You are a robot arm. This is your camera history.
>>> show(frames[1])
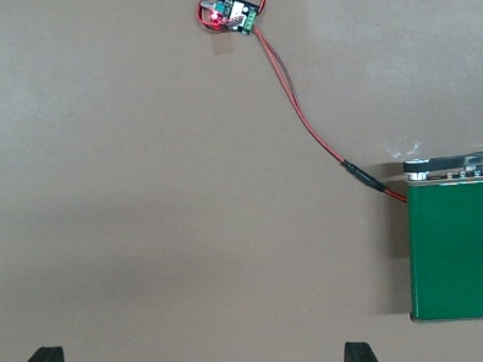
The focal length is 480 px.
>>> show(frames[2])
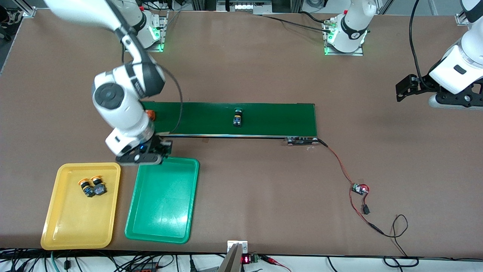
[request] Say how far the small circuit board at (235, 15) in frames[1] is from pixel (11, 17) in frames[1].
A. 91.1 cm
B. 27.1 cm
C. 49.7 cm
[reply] B
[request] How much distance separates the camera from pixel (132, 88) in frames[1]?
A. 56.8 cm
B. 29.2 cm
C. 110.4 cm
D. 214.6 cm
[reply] A
